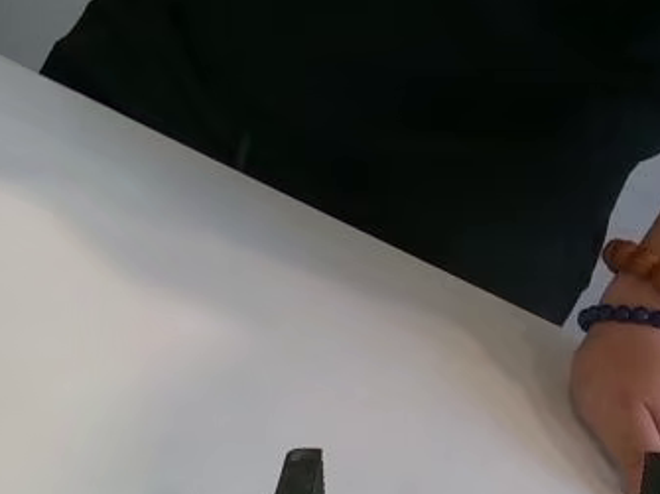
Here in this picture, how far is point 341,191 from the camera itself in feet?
1.664

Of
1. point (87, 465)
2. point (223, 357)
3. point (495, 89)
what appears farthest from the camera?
point (495, 89)

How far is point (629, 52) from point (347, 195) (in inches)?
7.63

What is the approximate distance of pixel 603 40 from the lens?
0.417 metres

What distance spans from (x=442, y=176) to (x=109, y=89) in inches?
9.70

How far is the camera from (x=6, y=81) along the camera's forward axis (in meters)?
0.510

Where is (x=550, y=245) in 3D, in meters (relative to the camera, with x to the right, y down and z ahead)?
(0.151, -0.001, 0.518)

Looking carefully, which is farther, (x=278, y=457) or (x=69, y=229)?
(x=69, y=229)

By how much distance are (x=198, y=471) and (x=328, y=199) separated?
0.275 m

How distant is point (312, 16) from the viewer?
0.455 meters

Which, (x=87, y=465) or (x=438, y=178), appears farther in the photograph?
(x=438, y=178)

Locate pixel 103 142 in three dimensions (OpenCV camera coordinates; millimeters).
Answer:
(-130, -61, 475)

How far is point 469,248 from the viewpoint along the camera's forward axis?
508mm

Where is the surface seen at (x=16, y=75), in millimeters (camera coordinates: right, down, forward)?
(-197, -109, 524)

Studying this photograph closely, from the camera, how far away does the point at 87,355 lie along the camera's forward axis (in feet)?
0.994

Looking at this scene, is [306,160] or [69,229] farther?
[306,160]

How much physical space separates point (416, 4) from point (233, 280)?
18.0 centimetres

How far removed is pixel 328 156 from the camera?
49.7 centimetres

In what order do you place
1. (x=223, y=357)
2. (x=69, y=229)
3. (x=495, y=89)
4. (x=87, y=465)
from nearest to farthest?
(x=87, y=465) < (x=223, y=357) < (x=69, y=229) < (x=495, y=89)

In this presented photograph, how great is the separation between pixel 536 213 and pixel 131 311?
0.274 m

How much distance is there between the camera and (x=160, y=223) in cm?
40.9

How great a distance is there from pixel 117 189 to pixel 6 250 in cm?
9.0

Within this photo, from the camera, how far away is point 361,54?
452 mm
